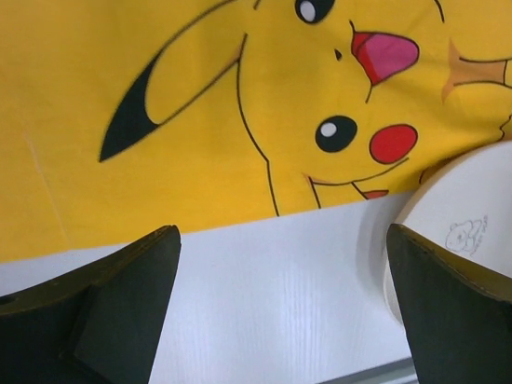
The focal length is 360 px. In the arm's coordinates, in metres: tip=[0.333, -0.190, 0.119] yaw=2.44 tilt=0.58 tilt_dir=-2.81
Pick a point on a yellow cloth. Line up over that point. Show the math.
Yellow cloth: pixel (191, 95)
Spot straight below the gripper: (233, 160)
Offset right in the image ≈ -0.023 m
Offset up in the image ≈ 0.044 m
Image right, in the arm's axes = (cos(yaw), sin(yaw)) = (cos(2.44), sin(2.44)) = (-0.764, 0.645)
Image up, in the arm's axes = (-sin(yaw), cos(yaw)) = (-0.645, -0.764)
Move = offset right × image right + offset up × image up = -0.023 × (-0.764, 0.645) + 0.044 × (-0.645, -0.764) = (-0.011, -0.048) m
New position = tip + move = (0.333, -0.190) + (-0.011, -0.048) = (0.322, -0.238) m
Length of the move = √((-0.011)² + (-0.048)²) = 0.049 m
Lined up before the move (within 0.02 m)? 0.049 ≥ 0.02, so no
